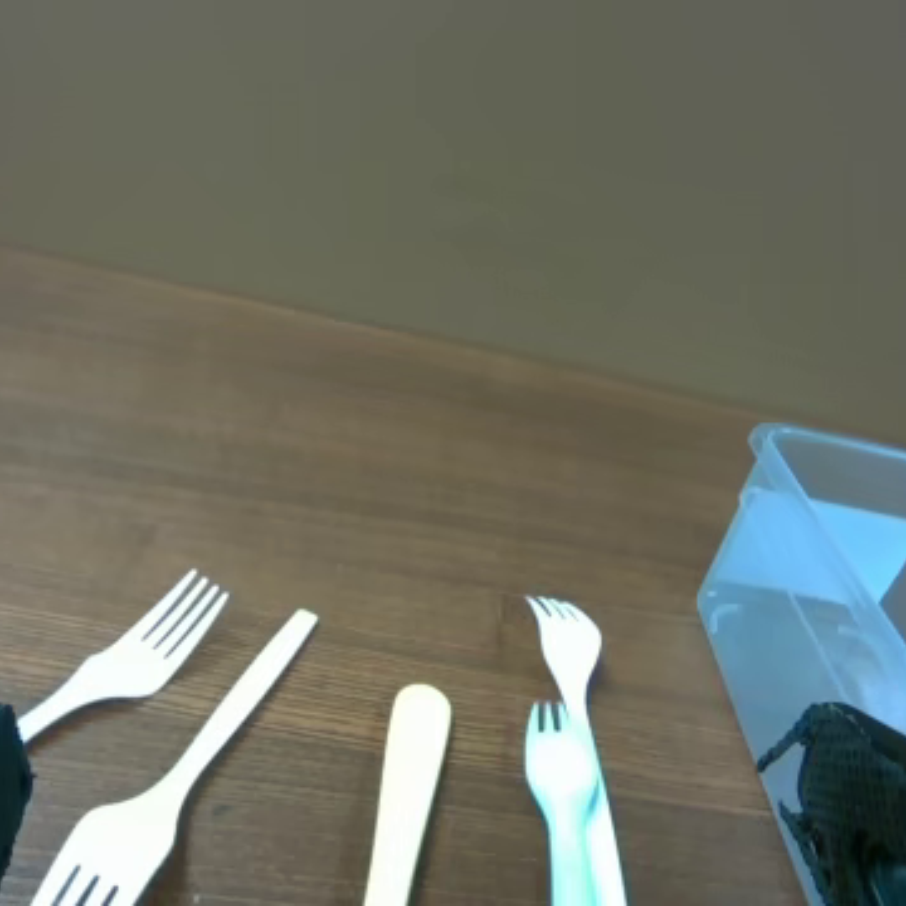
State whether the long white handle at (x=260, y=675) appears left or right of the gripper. Left, as far as I can tell.
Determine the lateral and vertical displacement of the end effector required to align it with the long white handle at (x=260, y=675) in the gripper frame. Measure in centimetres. You'd move 6.0 cm to the left and 14.1 cm down.
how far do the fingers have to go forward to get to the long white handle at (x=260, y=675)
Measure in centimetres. About 17.3 cm.
